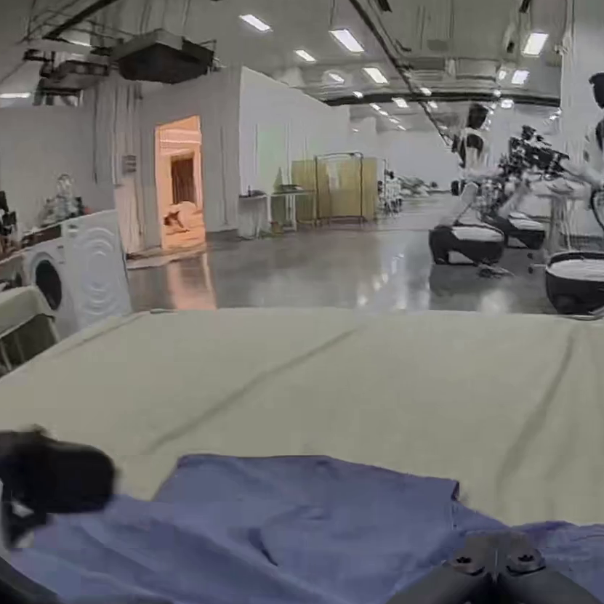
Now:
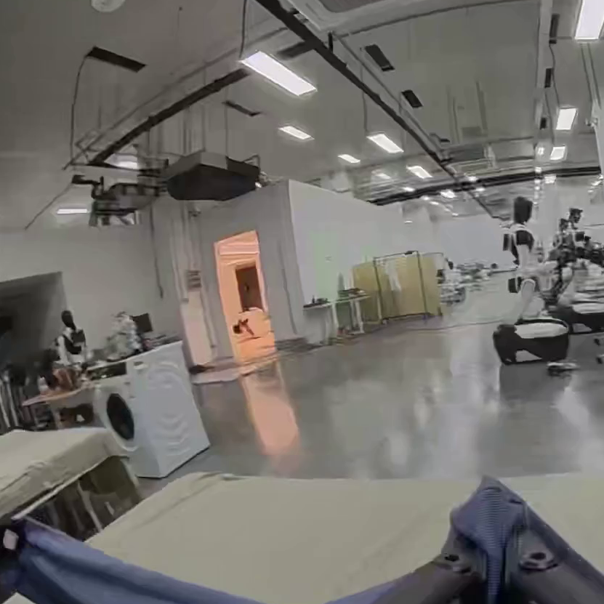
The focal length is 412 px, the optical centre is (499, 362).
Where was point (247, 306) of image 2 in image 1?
[179, 199]
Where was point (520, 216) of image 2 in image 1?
[473, 122]
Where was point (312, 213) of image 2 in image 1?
[260, 104]
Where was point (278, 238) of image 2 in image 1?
[222, 126]
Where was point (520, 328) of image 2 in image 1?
[457, 229]
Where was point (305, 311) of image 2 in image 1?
[240, 202]
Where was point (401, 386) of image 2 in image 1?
[327, 280]
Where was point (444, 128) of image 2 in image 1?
[409, 37]
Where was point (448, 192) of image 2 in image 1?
[400, 101]
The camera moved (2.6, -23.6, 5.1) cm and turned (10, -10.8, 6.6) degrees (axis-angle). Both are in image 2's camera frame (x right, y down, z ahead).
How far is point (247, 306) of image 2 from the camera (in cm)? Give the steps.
Match in image 1: (179, 199)
Lens distortion: too large to triangulate
Depth by eye ≈ 708.3 cm
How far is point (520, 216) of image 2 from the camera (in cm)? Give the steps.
Match in image 1: (473, 122)
Lens distortion: too large to triangulate
Depth by eye ≈ 367.1 cm
